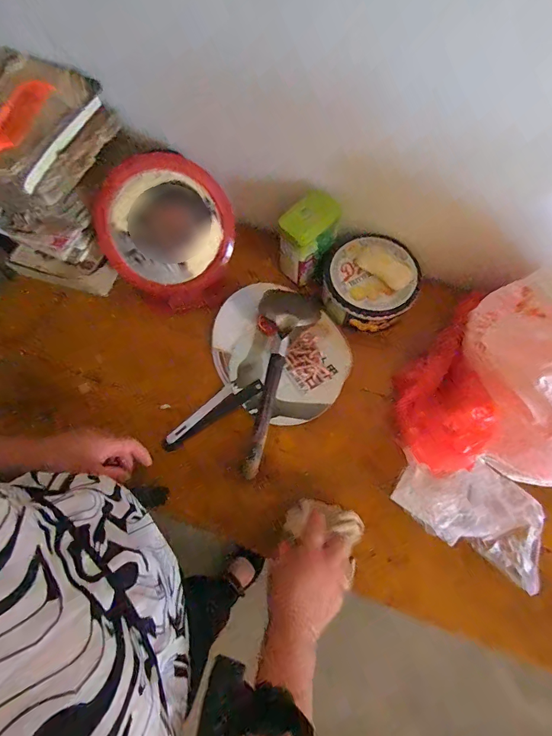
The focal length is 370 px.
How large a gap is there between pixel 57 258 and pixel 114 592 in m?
0.541

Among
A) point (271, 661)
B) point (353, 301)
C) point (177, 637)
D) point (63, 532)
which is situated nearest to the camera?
point (63, 532)

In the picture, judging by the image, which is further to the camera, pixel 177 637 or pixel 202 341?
pixel 202 341

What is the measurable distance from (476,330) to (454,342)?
6.7 cm

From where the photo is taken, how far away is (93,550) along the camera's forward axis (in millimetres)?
290

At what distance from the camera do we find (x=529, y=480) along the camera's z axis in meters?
0.516

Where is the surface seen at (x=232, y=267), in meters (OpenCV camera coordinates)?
(-0.072, -0.168, 0.616)

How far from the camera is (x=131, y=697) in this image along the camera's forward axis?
0.213m

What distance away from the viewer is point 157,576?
1.120ft

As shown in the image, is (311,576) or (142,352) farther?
(142,352)

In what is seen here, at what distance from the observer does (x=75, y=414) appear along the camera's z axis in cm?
59.1

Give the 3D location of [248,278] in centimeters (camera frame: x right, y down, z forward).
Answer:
(-4.6, -15.2, 62.5)

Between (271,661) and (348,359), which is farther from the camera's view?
(348,359)

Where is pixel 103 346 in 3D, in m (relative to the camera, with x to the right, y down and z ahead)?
(-0.286, -0.036, 0.620)

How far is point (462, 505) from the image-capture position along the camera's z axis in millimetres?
480

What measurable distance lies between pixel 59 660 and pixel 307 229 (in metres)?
0.529

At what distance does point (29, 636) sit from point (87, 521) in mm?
120

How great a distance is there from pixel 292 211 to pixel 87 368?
16.15 inches

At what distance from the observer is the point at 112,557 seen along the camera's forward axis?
300mm

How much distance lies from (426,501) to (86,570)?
403mm

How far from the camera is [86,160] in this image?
52.8 centimetres

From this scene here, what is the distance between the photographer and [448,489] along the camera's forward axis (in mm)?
483

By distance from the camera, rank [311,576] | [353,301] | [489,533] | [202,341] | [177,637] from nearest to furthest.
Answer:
[177,637], [311,576], [489,533], [353,301], [202,341]
